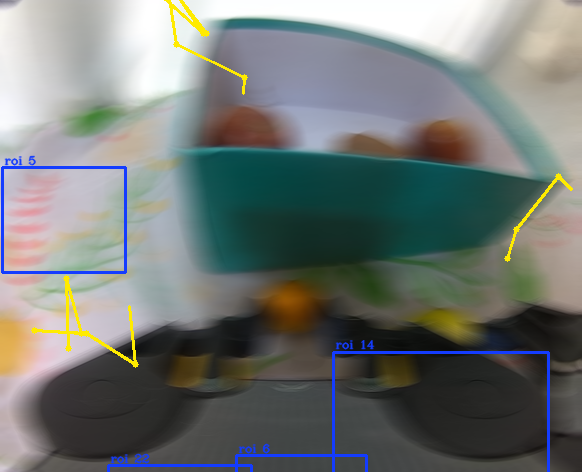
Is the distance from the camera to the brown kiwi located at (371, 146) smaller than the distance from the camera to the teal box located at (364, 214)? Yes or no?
no
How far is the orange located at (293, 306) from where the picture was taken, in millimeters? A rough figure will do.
In this image, the depth of the orange located at (293, 306) is roughly 136 millimetres.
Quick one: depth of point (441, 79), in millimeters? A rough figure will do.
As far as I can tell, point (441, 79) is 262 millimetres from the camera.
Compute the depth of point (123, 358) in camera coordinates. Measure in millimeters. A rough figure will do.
The z-distance from the camera to point (123, 358) is 63 millimetres.
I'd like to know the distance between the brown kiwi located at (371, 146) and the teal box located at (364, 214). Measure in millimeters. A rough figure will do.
Taking depth into account, the brown kiwi located at (371, 146) and the teal box located at (364, 214) are 113 millimetres apart.
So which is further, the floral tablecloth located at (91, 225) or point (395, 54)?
Comparing the floral tablecloth located at (91, 225) with point (395, 54), the object at greater depth is point (395, 54).
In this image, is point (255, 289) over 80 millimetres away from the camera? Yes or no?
yes
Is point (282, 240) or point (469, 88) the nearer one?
Looking at point (282, 240) and point (469, 88), the camera sits closer to point (282, 240).
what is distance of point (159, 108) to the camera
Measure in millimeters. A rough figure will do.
The picture puts point (159, 108) at a depth of 257 millimetres.
